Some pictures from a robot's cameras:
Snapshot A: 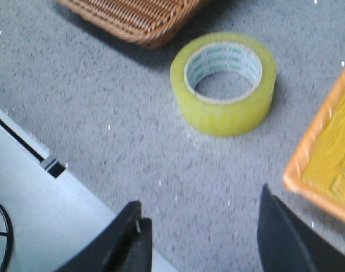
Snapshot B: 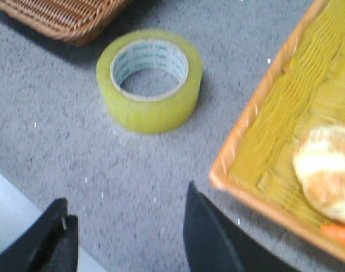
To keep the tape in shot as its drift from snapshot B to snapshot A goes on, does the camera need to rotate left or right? right
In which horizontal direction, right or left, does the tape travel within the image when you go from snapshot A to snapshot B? left
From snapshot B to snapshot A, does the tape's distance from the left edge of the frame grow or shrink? grow
